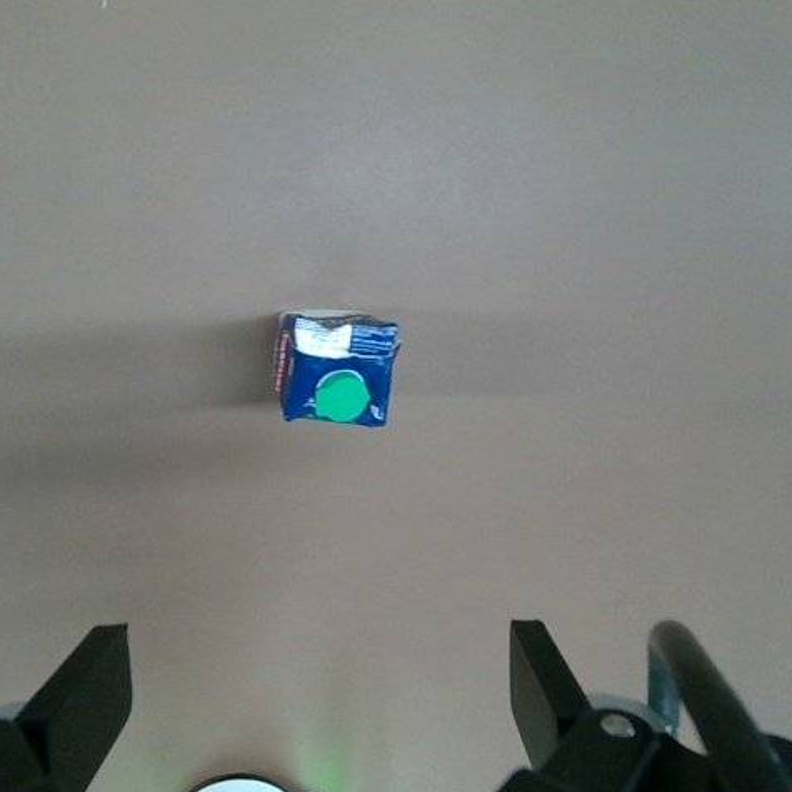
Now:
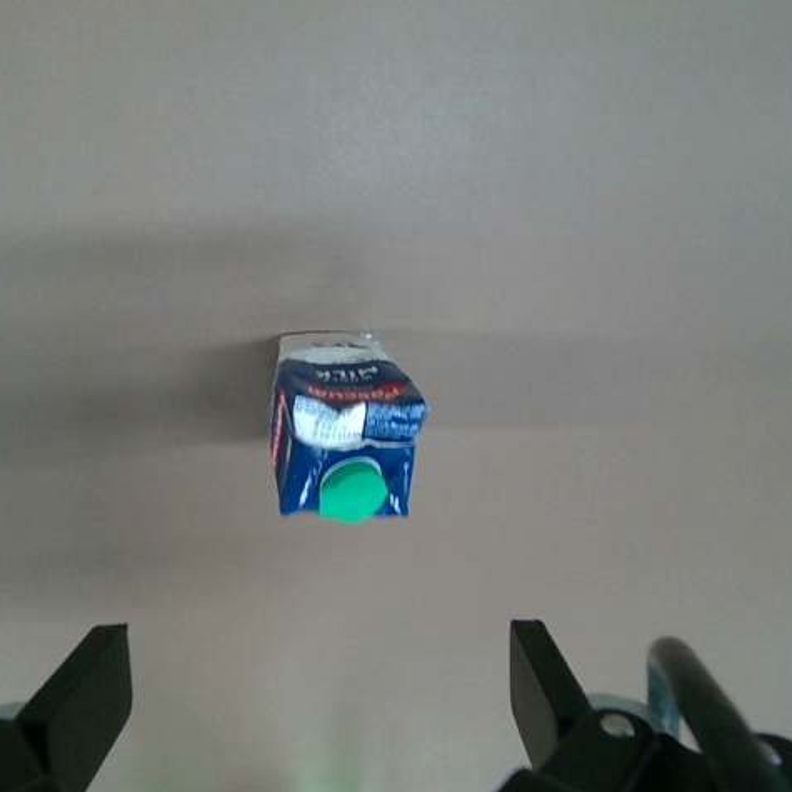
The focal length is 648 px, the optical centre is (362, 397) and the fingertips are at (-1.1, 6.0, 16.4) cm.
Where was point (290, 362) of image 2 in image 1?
[291, 315]
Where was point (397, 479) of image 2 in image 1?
[377, 391]
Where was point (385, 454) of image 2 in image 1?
[367, 366]
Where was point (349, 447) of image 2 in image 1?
[339, 357]
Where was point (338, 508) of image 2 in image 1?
[330, 407]
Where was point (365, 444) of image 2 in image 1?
[352, 355]
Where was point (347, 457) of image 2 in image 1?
[337, 368]
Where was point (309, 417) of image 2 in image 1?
[307, 333]
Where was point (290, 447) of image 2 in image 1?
[292, 364]
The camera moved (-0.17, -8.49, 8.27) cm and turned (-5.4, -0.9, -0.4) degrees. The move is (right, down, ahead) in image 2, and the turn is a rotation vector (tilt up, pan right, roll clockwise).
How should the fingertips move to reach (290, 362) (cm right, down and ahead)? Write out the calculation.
Same point in image 1: (291, 315)
Lens distortion: small
Without the rotation = (291, 315) rotated by (5.4, 0.9, 0.4) degrees = (301, 252)
Disparity in y = 252 - 362 = -110 px
Pixels from centre = 252 - 397 = -145 px
Depth = (focal length × move down - pixels from centre × move ahead) / disparity = (648 × (-8.49) - (-145) × 8.27) / (-110) = (-5501.52 - (-1199.15)) / (-110) = -4302.37 / (-110) = 39.1 cm
Right of the camera = (x - centre x) × depth / focal length = (290 - 362) × 39.1 / 648 = -4.3 cm
Down from the camera = (y - centre y) × depth / focal length = (362 - 397) × 39.1 / 648 = -2.1 cm
Offset = (right, down, depth) - fingertips = (-4.3, -2.1, 39.1) - (-1.1, 6.0, 16.4) = (-3.2, -8.1, 22.7) cm
Between the fingers? no
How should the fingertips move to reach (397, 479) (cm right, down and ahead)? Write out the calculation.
Same point in image 1: (377, 391)
Lens distortion: small
Without the rotation = (377, 391) rotated by (5.4, 0.9, 0.4) degrees = (388, 330)
Disparity in y = 330 - 479 = -149 px
Pixels from centre = 330 - 397 = -67 px
Depth = (focal length × move down - pixels from centre × move ahead) / disparity = (648 × (-8.49) - (-67) × 8.27) / (-149) = (-5501.52 - (-554.09)) / (-149) = -4947.43 / (-149) = 33.2 cm
Right of the camera = (x - centre x) × depth / focal length = (397 - 362) × 33.2 / 648 = 1.8 cm
Down from the camera = (y - centre y) × depth / focal length = (479 - 397) × 33.2 / 648 = 4.2 cm
Offset = (right, down, depth) - fingertips = (1.8, 4.2, 33.2) - (-1.1, 6.0, 16.4) = (2.9, -1.8, 16.8) cm
Between the fingers? no
